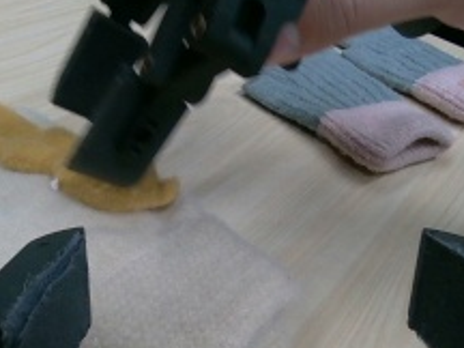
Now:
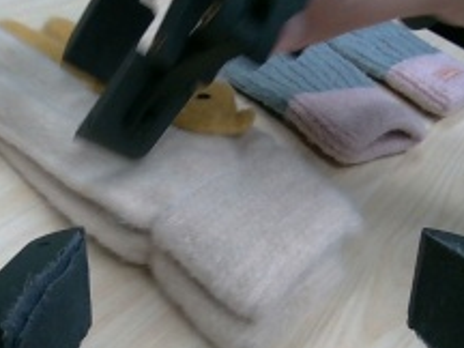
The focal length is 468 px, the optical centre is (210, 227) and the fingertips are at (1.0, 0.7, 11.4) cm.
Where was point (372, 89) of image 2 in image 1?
[399, 102]
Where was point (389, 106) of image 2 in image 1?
[416, 116]
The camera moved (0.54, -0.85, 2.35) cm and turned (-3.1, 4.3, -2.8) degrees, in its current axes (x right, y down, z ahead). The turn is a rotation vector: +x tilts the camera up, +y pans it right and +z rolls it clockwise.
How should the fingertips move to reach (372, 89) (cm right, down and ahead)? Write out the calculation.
In image 1: (399, 102)
Lens distortion: small
Without the rotation = (399, 102) rotated by (3.1, -4.3, 2.8) degrees = (368, 87)
Parallax in x = 368 − 372 = -4 px, too small to triangulate
Estimated depth ≈ 30.2 cm
Right of the camera = (x − centre x) × depth / focal length = (372 − 210) × 30.2 / 468 = 10.5 cm
Down from the camera = (y − centre y) × depth / focal length = (89 − 227) × 30.2 / 468 = -8.9 cm
From the fingertips = (right, down, depth) − fingertips = (10.5, -8.9, 30.2) − (1.0, 0.7, 11.4) = (9.5, -9.6, 18.8) cm
Between the fingers? no
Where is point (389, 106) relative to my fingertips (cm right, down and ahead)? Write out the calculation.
In image 1: (416, 116)
Lens distortion: small
Without the rotation = (416, 116) rotated by (3.1, -4.3, 2.8) degrees = (383, 102)
Parallax in x = 383 − 389 = -6 px, too small to triangulate
Estimated depth ≈ 27.9 cm
Right of the camera = (x − centre x) × depth / focal length = (389 − 210) × 27.9 / 468 = 10.7 cm
Down from the camera = (y − centre y) × depth / focal length = (106 − 227) × 27.9 / 468 = -7.2 cm
From the fingertips = (right, down, depth) − fingertips = (10.7, -7.2, 27.9) − (1.0, 0.7, 11.4) = (9.7, -7.9, 16.5) cm
Between the fingers? no
